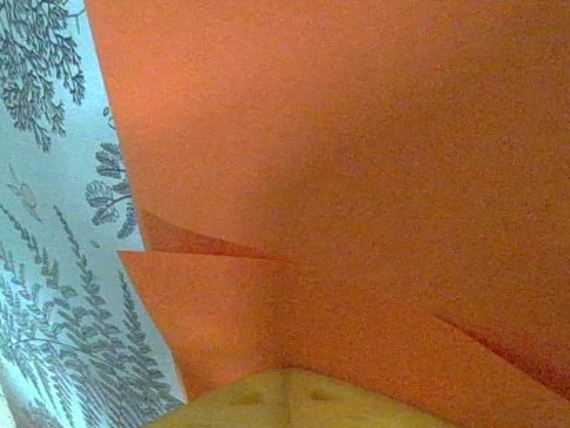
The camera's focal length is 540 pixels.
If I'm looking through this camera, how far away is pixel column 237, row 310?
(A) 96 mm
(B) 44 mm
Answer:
A
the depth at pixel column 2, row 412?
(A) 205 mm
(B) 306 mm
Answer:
B
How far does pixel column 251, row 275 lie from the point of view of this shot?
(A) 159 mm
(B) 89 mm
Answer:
B
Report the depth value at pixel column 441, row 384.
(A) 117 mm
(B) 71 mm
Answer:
B
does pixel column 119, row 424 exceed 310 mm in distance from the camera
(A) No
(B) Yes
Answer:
A
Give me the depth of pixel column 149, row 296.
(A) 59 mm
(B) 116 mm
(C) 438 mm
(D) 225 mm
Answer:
B
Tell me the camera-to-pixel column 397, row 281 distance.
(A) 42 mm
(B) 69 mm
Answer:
B
